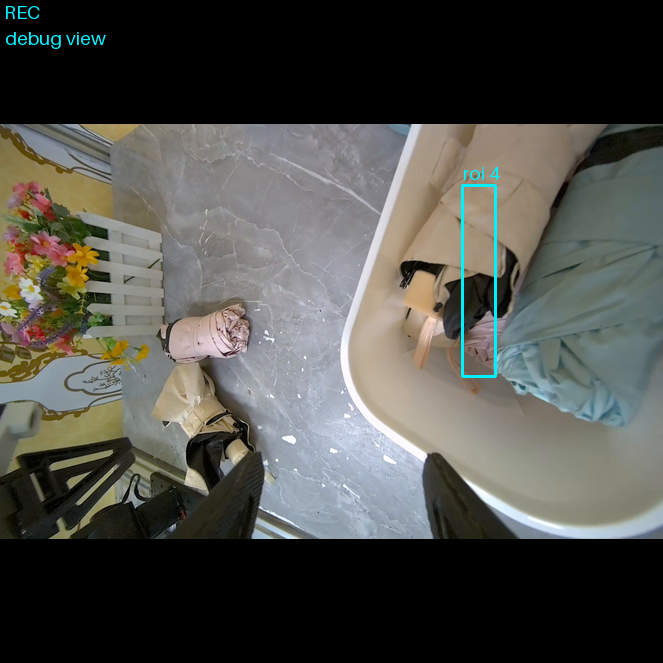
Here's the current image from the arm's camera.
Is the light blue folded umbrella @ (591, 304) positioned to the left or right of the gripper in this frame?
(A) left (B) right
(B)
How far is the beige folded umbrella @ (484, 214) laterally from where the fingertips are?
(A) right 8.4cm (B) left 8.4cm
(A)
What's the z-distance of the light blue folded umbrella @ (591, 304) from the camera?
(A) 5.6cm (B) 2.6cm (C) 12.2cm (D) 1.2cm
(C)
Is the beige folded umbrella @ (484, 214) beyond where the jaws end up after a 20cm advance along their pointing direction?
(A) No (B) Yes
(A)
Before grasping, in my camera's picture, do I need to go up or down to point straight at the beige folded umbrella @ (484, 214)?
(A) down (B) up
(B)
